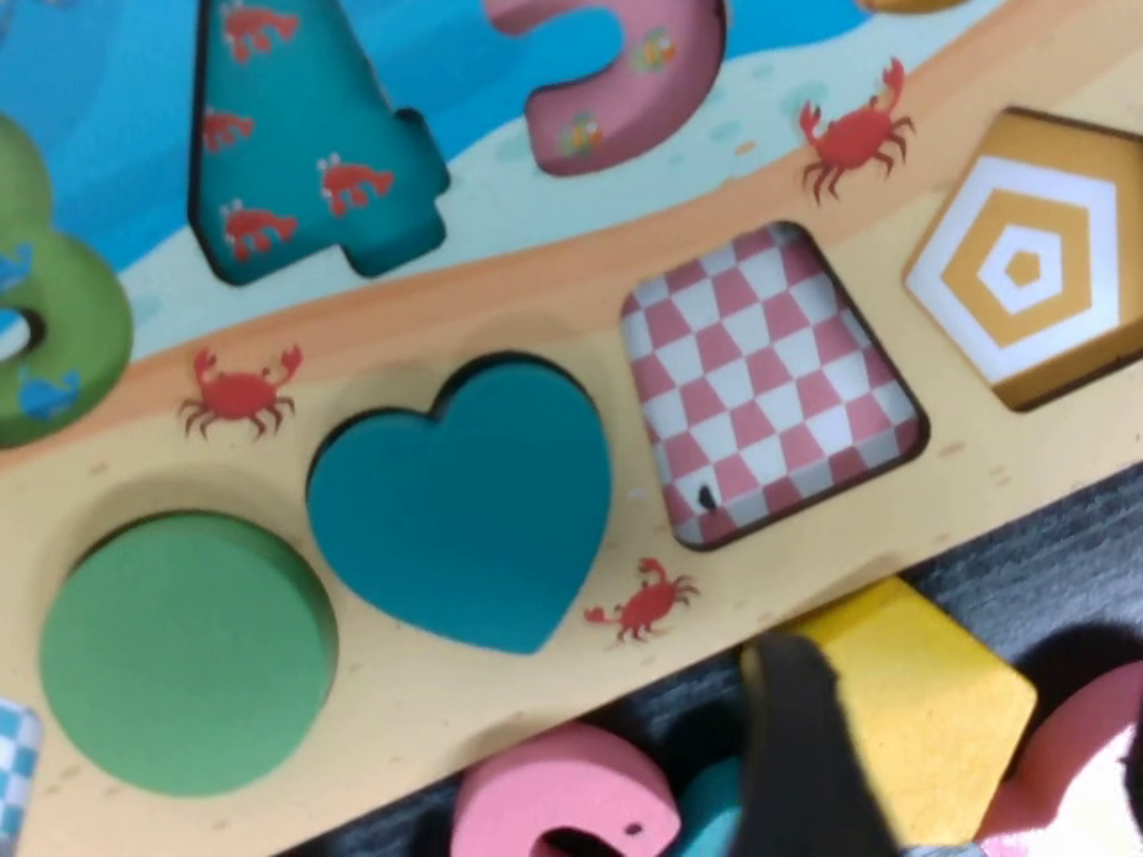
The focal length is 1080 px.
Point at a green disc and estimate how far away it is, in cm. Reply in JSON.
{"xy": [188, 652], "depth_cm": 13.0}
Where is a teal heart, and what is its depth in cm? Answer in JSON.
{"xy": [468, 502], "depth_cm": 12.8}
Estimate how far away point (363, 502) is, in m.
0.128
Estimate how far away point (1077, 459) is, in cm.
13.7
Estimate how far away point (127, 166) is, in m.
0.127
